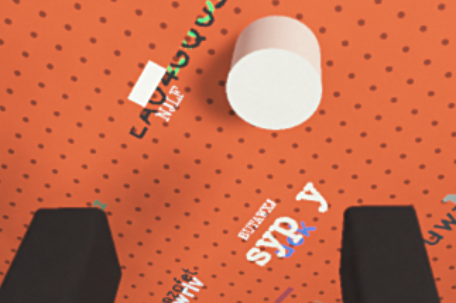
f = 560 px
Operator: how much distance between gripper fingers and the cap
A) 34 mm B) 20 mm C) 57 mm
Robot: C
